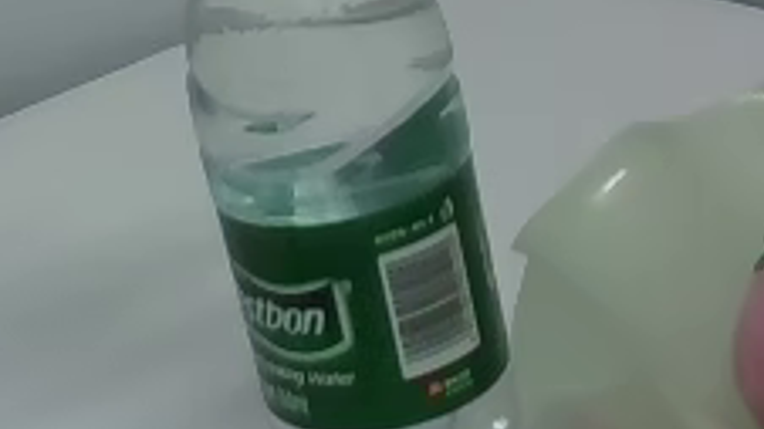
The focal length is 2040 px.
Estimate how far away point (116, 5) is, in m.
0.885
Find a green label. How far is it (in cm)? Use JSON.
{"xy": [373, 322], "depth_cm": 45.1}
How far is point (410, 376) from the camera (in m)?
0.458
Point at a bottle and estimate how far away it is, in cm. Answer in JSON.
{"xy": [329, 119], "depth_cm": 43.9}
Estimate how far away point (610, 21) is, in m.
0.764
